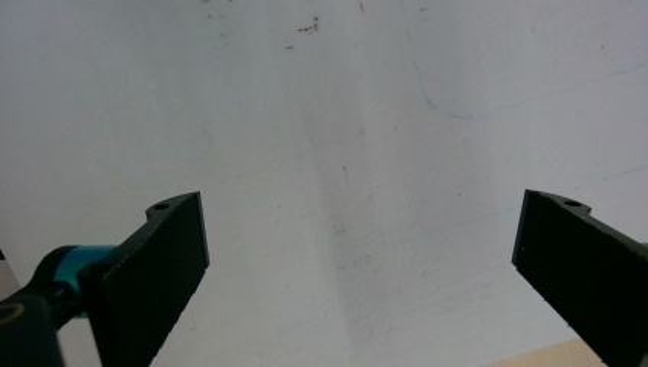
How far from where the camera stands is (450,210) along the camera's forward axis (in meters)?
0.237

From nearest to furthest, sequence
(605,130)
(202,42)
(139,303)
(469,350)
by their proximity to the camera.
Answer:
(139,303), (202,42), (605,130), (469,350)

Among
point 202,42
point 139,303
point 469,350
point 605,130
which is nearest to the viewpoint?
point 139,303

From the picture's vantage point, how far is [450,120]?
22.4 centimetres

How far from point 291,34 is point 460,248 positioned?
0.189 m

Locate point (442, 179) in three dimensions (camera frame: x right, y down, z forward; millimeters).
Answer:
(83, -2, 232)

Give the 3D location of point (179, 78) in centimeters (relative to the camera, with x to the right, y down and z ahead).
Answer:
(-9.1, -6.6, 20.9)

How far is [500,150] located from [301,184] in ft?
0.460

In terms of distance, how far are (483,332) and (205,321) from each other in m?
0.213

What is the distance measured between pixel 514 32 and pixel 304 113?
0.147 metres

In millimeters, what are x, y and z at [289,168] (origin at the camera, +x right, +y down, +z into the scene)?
(-23, -9, 224)

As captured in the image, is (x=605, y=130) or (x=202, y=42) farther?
(x=605, y=130)

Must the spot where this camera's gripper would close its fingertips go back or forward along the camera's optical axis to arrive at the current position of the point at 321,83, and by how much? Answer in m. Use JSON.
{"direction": "forward", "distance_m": 0.102}

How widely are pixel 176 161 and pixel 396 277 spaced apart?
175 mm

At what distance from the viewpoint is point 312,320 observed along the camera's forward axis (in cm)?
24.7

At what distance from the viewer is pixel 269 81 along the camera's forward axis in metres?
0.213

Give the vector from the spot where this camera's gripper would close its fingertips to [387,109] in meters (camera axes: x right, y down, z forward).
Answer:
(0.033, -0.055, 0.108)

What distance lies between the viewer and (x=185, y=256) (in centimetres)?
8.8

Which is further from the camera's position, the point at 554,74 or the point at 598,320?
the point at 554,74

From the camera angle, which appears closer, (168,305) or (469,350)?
(168,305)

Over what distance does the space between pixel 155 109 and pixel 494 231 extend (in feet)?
0.817

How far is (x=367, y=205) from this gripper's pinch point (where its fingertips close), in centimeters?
12.2

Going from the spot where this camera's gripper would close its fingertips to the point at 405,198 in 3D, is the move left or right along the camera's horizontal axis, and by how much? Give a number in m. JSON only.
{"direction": "right", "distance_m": 0.049}

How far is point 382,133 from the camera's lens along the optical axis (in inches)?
8.79

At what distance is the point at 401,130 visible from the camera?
224mm

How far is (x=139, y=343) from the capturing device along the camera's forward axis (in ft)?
0.219

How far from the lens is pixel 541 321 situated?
260 mm
